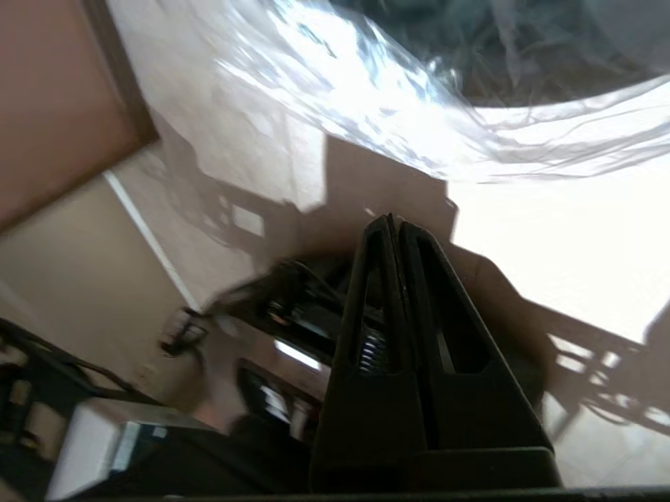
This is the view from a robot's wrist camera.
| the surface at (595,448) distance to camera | 0.710m |
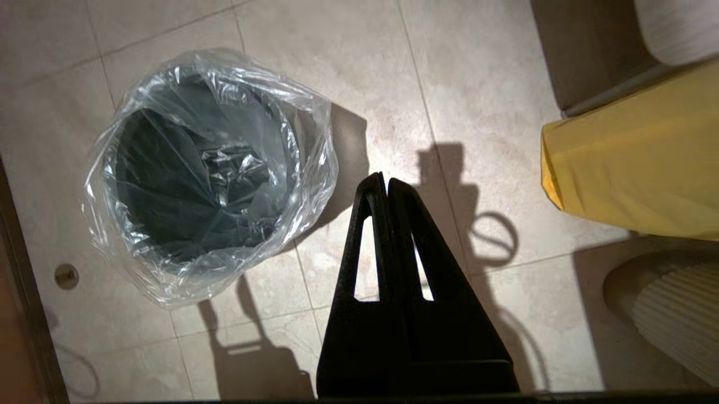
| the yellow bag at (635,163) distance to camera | 0.384m |
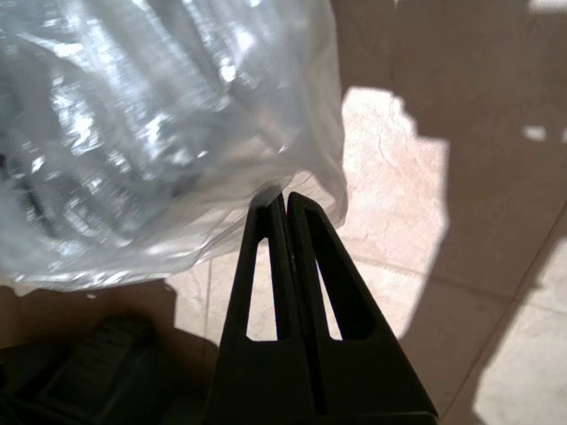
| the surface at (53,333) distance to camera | 0.647m |
